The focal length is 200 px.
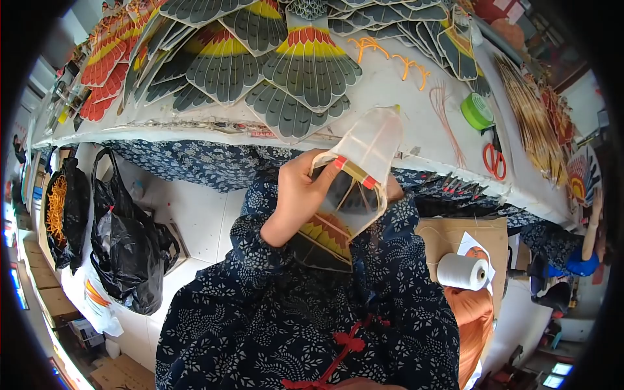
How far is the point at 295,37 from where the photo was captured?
0.334 m

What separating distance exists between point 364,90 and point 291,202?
1.013ft

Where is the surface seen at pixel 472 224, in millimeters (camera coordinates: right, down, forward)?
(635, 100, 612)

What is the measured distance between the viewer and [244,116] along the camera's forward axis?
0.359m

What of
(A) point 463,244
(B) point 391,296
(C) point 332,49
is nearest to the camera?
(B) point 391,296

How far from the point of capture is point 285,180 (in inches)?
9.96

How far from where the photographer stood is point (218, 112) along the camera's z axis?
0.354m

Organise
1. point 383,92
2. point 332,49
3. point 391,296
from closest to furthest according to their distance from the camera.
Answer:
point 391,296 → point 332,49 → point 383,92

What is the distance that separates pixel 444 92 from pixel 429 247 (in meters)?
0.495

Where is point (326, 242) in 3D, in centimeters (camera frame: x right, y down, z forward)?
(2.6, 8.7, 39.9)

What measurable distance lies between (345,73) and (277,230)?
33.9 centimetres

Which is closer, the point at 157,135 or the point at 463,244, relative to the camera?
the point at 157,135

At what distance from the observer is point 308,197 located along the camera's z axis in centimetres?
25.5

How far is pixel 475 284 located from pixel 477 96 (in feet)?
1.793

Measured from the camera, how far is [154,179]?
1.186 m

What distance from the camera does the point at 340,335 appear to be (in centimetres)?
25.3

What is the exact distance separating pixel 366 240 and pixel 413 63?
19.23 inches

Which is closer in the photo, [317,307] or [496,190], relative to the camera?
[317,307]

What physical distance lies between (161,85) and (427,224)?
2.905 feet

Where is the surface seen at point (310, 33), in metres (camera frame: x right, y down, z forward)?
(-0.006, -0.360, 0.326)

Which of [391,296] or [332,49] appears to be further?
[332,49]

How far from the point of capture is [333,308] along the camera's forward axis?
0.346 m

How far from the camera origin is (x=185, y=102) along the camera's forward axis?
351mm
